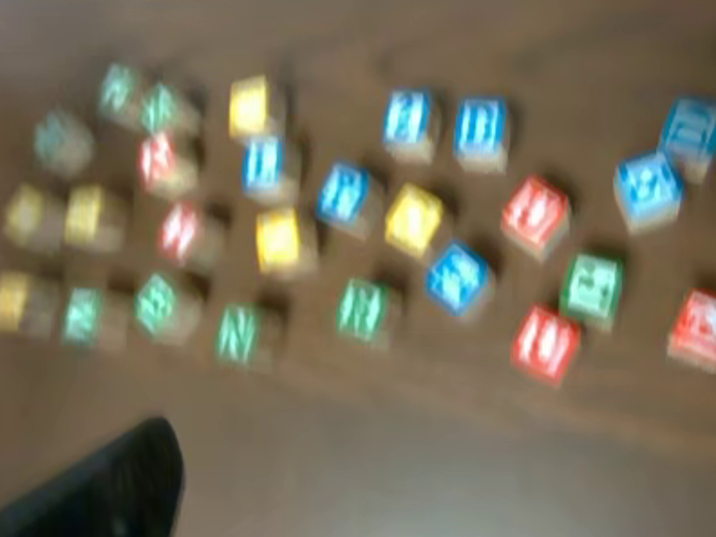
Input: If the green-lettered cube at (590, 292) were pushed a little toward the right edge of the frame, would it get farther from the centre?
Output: Yes.
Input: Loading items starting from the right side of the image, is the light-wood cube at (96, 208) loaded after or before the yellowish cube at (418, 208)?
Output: After.
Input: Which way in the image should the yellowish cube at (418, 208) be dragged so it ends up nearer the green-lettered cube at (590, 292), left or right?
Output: Right.
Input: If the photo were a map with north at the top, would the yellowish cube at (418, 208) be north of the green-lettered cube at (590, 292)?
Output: Yes.
